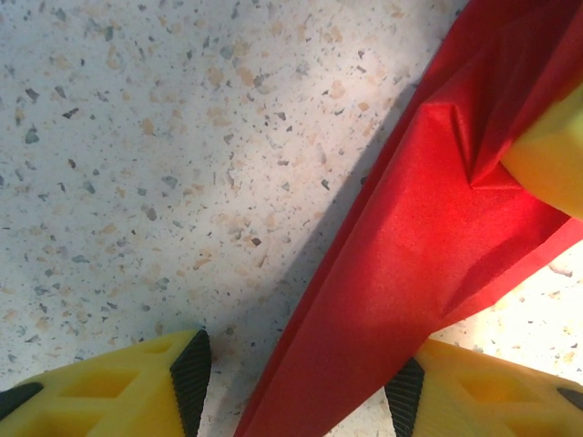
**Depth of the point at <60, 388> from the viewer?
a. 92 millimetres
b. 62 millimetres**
b

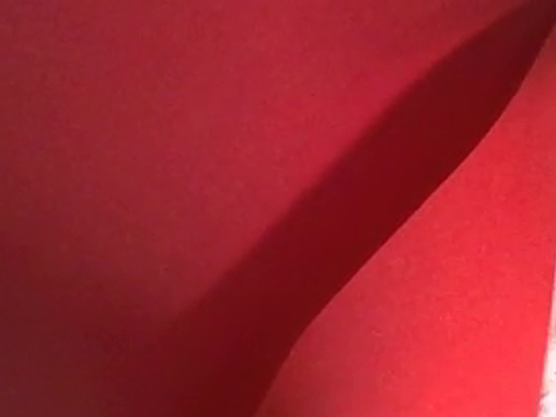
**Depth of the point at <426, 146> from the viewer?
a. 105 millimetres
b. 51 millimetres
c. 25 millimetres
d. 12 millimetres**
a

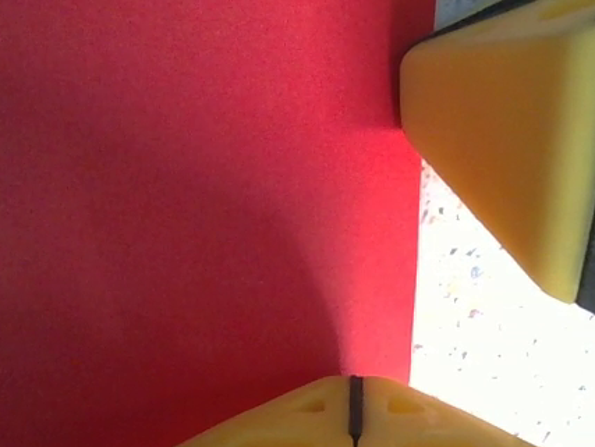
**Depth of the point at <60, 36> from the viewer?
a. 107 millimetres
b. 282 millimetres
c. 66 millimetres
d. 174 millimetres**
c

